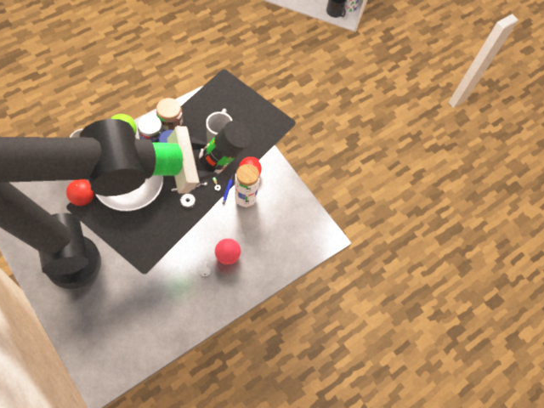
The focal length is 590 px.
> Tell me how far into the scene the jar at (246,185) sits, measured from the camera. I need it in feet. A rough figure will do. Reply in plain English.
Relative to the camera, the jar at (246,185) sits at a depth of 5 feet.
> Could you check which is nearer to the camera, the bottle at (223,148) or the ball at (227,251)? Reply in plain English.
Looking at the bottle at (223,148) and the ball at (227,251), the camera sits closer to the bottle.
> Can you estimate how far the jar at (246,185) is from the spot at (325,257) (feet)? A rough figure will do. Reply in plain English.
A straight line from the spot at (325,257) to the jar at (246,185) would be 1 foot long.
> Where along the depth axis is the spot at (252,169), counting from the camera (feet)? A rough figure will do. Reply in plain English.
The z-distance from the camera to the spot at (252,169) is 5 feet.
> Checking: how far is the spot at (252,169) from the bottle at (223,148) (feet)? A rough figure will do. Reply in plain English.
distance from the spot at (252,169) to the bottle at (223,148) is roughly 1 foot
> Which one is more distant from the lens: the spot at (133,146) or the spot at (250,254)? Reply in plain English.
Measured from the camera, the farther of the spot at (133,146) and the spot at (250,254) is the spot at (250,254).
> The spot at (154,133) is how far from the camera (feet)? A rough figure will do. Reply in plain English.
The camera is separated from the spot at (154,133) by 5 feet.
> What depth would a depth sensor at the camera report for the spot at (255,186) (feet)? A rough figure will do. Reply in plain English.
The distance between the camera and the spot at (255,186) comes out to 5 feet.
